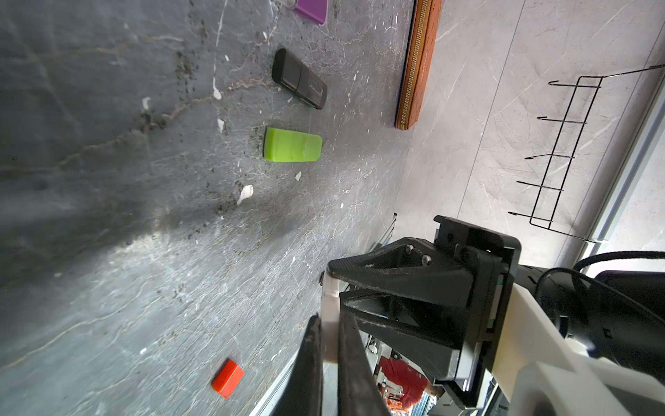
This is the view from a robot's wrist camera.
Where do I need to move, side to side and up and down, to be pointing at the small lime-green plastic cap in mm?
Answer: left by 25 mm; up by 51 mm
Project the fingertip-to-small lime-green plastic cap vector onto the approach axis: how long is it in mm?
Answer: approximately 78 mm
